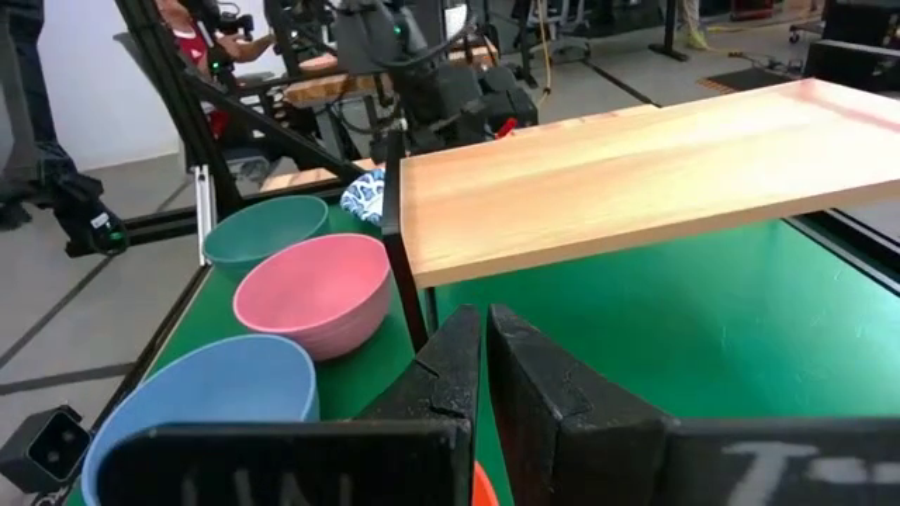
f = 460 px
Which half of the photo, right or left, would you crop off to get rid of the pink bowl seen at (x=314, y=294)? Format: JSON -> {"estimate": "left"}
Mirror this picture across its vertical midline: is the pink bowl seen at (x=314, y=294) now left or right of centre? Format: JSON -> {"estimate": "right"}
